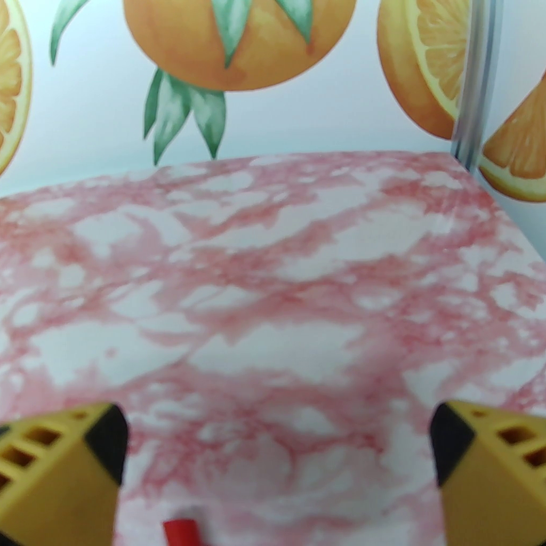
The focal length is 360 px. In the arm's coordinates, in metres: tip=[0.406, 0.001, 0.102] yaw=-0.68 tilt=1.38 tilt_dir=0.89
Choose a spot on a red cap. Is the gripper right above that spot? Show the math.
Red cap: pixel (181, 531)
Where the gripper would land: (287, 501)
Error right in the image ≈ -0.051 m
Error up in the image ≈ -0.023 m
Image right, in the arm's axes = (cos(yaw), sin(yaw)) = (cos(-0.68), sin(-0.68)) = (0.778, -0.629)
Image up, in the arm's axes = (-sin(yaw), cos(yaw)) = (0.629, 0.778)
Move = error right × image right + error up × image up = -0.051 × (0.778, -0.629) + (-0.023) × (0.629, 0.778) = (-0.054, 0.014) m
New position = tip + move = (0.406, 0.001) + (-0.054, 0.014) = (0.352, 0.015) m
Length of the move = √((-0.054)² + 0.014²) = 0.056 m
Lined up (within 0.02 m)? 0.056 ≥ 0.02, so no
